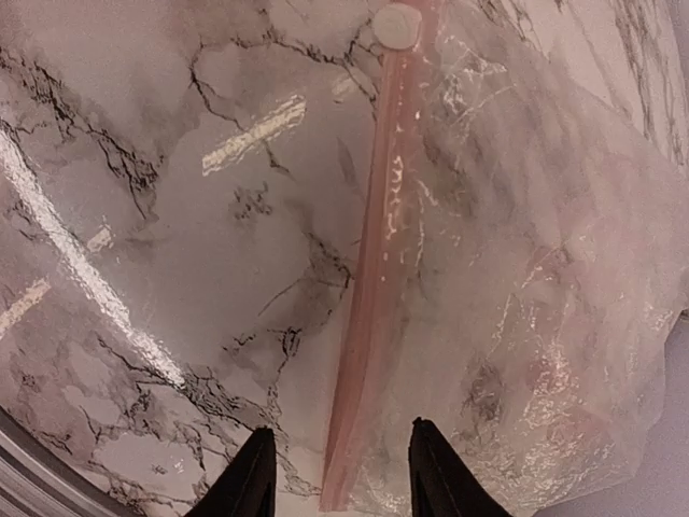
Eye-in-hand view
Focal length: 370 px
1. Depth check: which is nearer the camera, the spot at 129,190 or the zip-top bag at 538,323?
The spot at 129,190.
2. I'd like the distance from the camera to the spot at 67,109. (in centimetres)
9.9 cm.
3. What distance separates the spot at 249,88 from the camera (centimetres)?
12.4 cm.
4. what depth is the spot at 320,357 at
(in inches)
6.5 in.
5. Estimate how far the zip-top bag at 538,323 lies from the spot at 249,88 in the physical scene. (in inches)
9.1 in.
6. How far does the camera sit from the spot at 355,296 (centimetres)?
16.4 cm.
